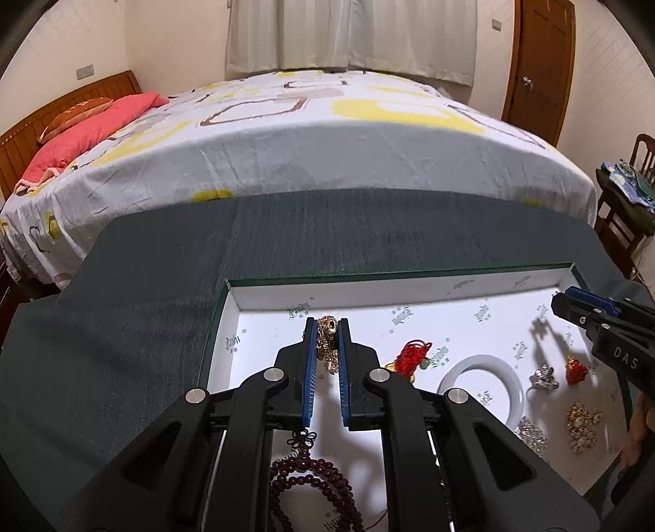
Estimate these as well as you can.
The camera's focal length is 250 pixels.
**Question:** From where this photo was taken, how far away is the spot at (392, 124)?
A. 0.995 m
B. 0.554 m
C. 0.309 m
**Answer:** C

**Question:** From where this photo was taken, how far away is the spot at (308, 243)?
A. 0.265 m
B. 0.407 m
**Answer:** A

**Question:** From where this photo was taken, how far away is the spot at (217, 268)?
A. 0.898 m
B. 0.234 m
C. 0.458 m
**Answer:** B

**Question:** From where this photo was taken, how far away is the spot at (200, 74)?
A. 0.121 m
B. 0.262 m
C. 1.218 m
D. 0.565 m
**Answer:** C

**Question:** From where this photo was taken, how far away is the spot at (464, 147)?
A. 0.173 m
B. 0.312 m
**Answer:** B

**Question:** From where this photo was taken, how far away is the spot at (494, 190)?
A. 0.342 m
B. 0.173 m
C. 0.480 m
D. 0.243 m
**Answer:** A

